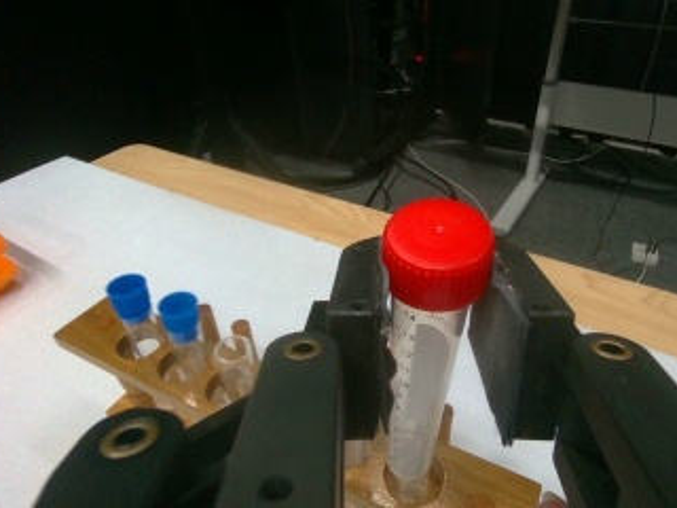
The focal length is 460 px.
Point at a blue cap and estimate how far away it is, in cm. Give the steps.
Location: (127, 288)
Endpoints: (127, 274), (127, 320)
Span in the image = 320 - 274 = 46 px
Actual span: about 2.1 cm
Distance from the camera = focal length * actual span / span in the image = 460 * 2.1 / 46 = 21.0 cm
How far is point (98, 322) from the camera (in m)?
0.240
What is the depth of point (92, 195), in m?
0.514
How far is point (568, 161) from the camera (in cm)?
183.5
